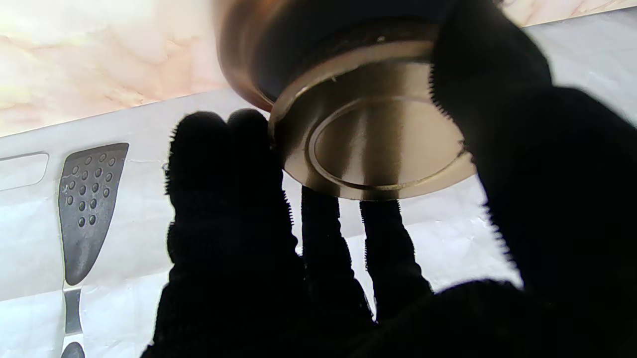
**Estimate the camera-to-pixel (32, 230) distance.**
roughly 31.8cm

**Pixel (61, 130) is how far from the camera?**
roughly 36.0cm

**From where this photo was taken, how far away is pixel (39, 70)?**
roughly 27.2cm

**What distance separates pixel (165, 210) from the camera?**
roughly 34.2cm

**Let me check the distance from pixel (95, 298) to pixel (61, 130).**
roughly 23.0cm

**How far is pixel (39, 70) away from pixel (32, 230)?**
roughly 18.9cm

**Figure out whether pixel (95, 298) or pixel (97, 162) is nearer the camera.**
pixel (95, 298)

